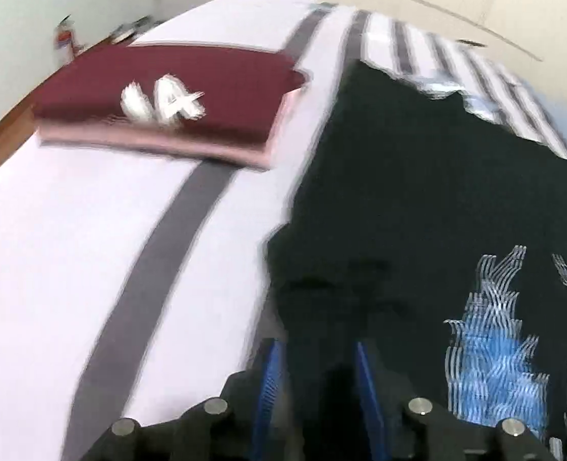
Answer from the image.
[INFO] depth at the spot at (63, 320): 0.192 m
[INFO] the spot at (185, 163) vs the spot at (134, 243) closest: The spot at (134, 243)
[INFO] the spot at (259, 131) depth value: 0.271 m
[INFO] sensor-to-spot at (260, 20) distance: 0.587 m
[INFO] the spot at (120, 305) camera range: 0.207 m
